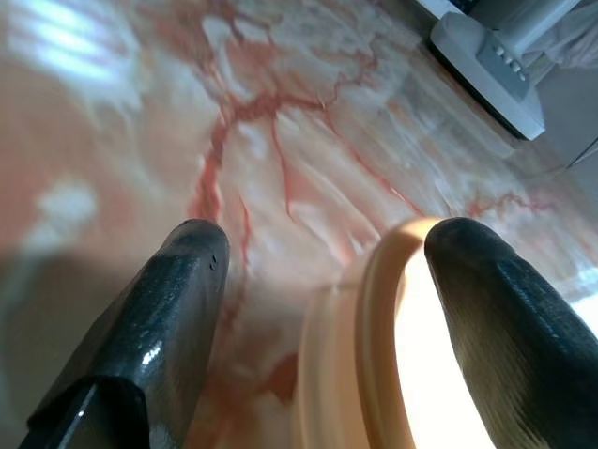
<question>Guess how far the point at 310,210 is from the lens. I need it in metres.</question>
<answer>0.19 metres</answer>
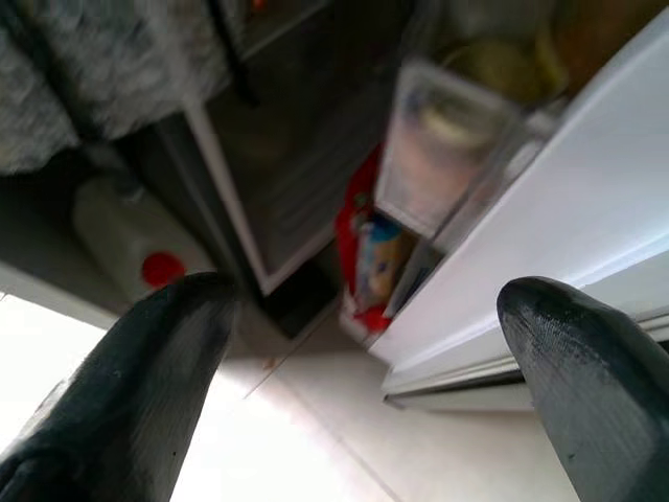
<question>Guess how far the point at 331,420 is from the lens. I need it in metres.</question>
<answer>0.65 metres</answer>
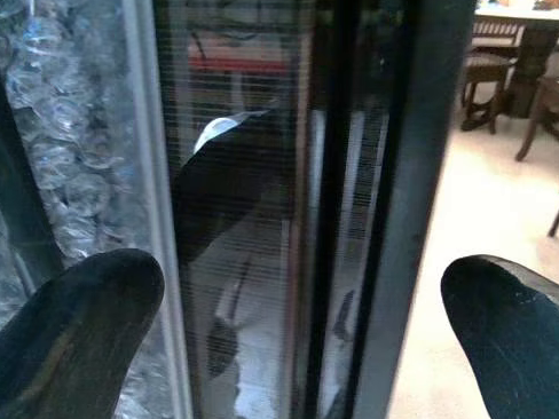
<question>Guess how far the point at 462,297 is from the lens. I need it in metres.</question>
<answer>0.10 metres</answer>
